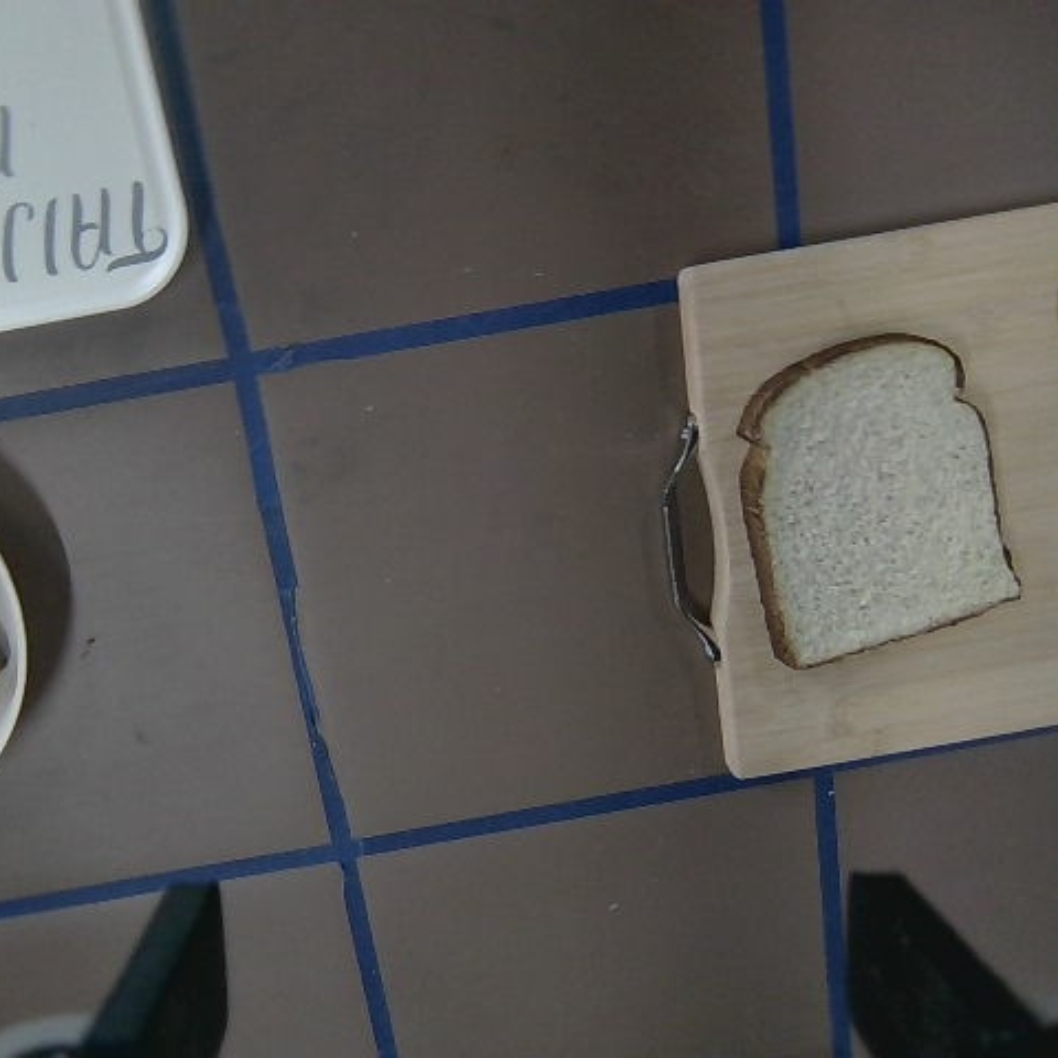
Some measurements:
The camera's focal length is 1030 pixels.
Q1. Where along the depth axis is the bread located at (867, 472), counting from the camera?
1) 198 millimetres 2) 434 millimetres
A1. 2) 434 millimetres

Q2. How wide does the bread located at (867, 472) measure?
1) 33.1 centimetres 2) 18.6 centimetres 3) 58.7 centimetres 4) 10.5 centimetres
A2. 4) 10.5 centimetres

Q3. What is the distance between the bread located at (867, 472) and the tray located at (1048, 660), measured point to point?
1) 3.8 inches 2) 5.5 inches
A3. 2) 5.5 inches

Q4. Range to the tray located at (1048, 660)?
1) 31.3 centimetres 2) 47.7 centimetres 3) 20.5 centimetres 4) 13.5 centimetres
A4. 2) 47.7 centimetres

